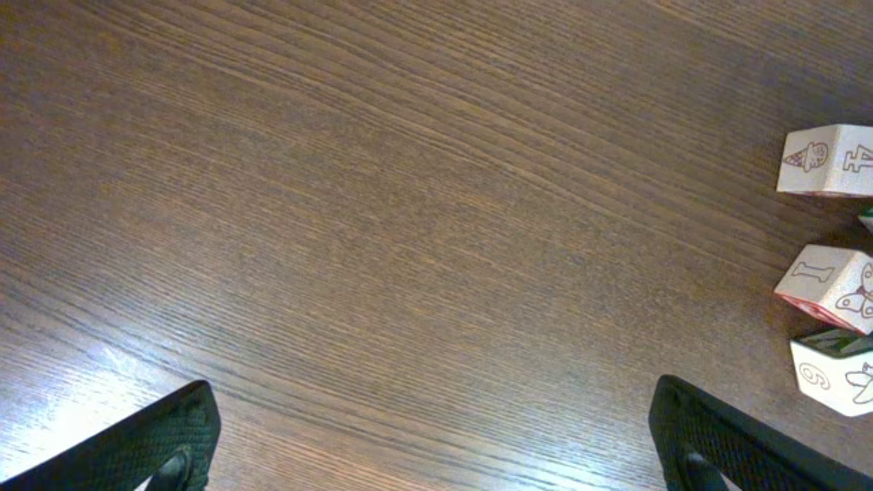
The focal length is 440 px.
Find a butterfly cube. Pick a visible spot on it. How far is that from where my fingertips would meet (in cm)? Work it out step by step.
Where the fingertips would meet: pixel (433, 403), depth ~ 9.5 cm
Butterfly cube: pixel (825, 169), depth ~ 20.1 cm
Ahead = object depth - fingertip depth = 20.1 - 9.5 = 10.6 cm
Right of the fingertips ~ 17.9 cm
Down from the fingertips ~ -6.9 cm
Distance = sqrt(ahead**2 + right**2 + down**2) = sqrt(10.6**2 + 17.9**2 + (-6.9)**2) = 21.9 cm
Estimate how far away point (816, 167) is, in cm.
20.6
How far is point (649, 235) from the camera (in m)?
0.23
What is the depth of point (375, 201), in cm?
23.0
